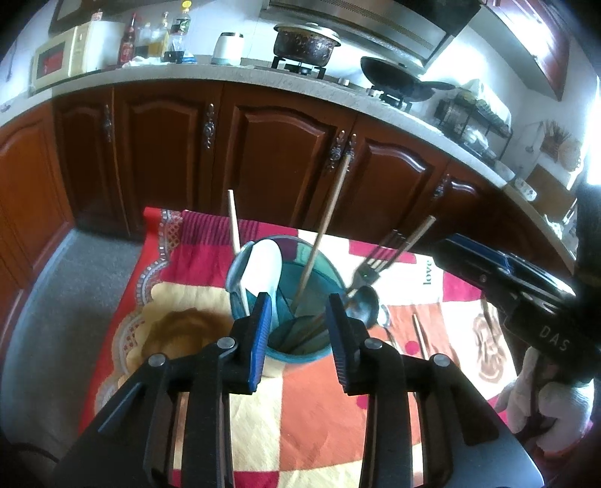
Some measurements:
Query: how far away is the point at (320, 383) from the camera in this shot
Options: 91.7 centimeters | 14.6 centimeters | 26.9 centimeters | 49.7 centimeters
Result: 26.9 centimeters
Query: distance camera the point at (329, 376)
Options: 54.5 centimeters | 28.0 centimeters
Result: 28.0 centimeters
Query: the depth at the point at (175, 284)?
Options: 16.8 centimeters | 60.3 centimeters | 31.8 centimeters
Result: 31.8 centimeters
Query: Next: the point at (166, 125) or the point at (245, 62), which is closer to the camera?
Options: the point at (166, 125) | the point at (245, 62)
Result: the point at (166, 125)
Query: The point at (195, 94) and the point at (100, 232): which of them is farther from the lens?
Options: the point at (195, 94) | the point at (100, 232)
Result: the point at (100, 232)
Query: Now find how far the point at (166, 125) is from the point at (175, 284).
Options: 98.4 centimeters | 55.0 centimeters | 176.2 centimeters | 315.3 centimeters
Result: 55.0 centimeters
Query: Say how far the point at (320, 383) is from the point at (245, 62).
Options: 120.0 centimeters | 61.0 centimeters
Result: 120.0 centimeters
